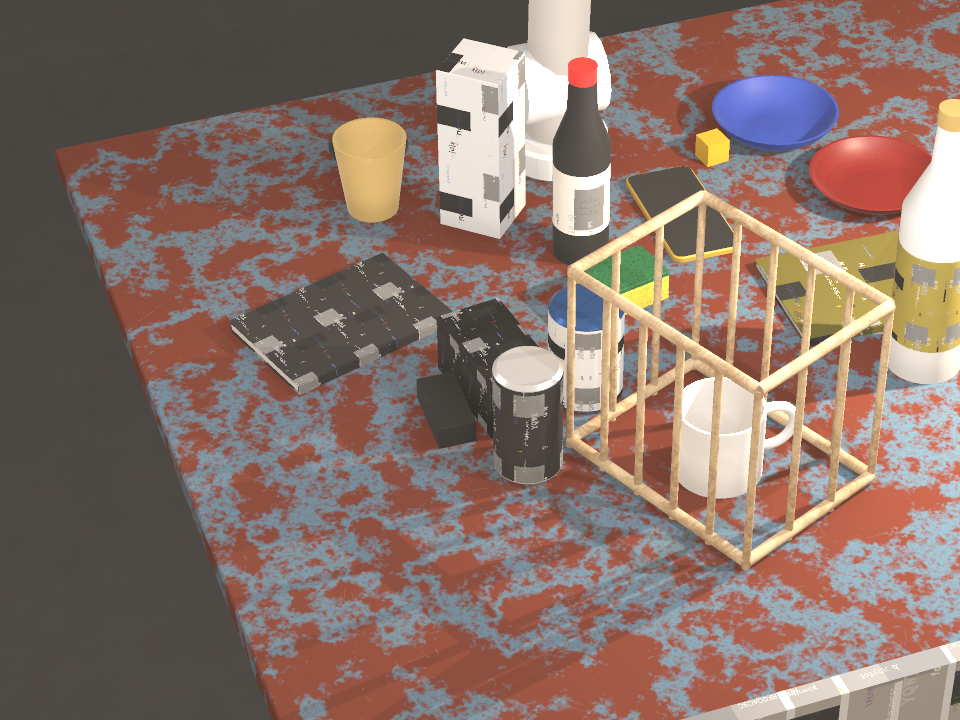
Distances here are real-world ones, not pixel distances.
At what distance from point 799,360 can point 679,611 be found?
25.4 centimetres

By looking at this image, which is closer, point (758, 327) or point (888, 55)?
point (758, 327)

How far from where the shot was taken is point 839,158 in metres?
2.69

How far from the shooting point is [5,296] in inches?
145.61

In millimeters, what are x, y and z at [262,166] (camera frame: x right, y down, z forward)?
(-243, -216, 2719)

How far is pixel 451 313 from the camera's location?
2399 mm

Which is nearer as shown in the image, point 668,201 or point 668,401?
point 668,401

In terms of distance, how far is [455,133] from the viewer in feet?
8.35

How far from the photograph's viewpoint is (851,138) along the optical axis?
269.7cm

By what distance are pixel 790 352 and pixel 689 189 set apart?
0.29 metres

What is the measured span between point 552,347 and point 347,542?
284mm

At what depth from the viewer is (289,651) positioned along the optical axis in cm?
213.9

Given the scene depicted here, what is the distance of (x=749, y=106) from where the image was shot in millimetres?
2781

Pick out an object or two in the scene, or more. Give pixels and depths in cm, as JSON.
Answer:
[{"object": "block", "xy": [446, 410], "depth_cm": 235.1}, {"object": "book", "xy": [340, 323], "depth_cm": 247.8}]

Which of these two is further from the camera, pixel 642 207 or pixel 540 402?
pixel 642 207

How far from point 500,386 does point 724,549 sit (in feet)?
0.83

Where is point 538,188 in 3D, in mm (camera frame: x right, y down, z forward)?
(64, -189, 2678)

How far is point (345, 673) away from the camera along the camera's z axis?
211.8 cm
